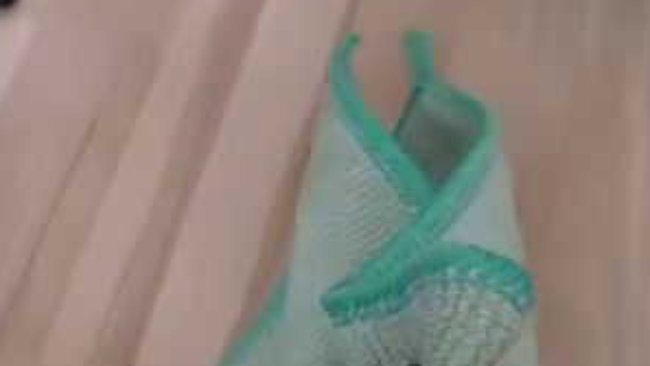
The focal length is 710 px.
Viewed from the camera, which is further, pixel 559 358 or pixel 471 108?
pixel 471 108

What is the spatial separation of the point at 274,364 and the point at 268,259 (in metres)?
0.04

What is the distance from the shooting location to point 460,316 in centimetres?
10.8

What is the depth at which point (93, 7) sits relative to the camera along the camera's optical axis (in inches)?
15.18

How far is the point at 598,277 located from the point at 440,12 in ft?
0.43

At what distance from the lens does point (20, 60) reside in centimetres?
38.9

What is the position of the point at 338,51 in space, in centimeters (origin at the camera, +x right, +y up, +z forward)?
(0.6, 5.3, 30.1)

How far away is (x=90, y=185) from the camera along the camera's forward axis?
1.049 feet

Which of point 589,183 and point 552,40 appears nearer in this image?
point 589,183

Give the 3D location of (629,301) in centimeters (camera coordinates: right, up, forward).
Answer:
(9.1, -3.5, 20.4)

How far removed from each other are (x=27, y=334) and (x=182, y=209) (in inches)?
3.21

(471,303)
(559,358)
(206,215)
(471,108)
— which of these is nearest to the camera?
(471,303)

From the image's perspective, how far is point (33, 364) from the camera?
28.1 centimetres

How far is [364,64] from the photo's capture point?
0.29 m

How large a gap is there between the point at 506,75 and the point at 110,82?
0.621 ft

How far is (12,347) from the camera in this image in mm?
290

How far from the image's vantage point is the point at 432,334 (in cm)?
10.7

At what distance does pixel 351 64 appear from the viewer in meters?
0.29

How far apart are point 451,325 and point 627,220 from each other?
0.13 meters

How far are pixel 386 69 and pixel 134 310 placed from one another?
0.447 ft

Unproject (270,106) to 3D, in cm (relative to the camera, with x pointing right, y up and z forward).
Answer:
(-2.2, 3.1, 30.1)

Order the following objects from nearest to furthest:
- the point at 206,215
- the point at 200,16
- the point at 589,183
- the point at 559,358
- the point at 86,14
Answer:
the point at 559,358 → the point at 589,183 → the point at 206,215 → the point at 200,16 → the point at 86,14

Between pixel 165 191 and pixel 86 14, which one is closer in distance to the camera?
pixel 165 191
